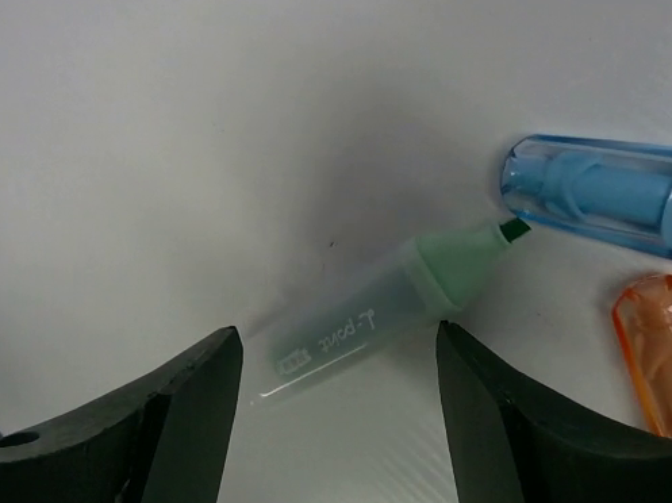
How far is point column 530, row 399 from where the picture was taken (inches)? 3.5
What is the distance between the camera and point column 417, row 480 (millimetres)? 164
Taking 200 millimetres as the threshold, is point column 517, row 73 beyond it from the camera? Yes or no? No
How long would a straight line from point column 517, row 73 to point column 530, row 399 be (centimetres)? 8.2
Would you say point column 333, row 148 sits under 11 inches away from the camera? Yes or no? Yes
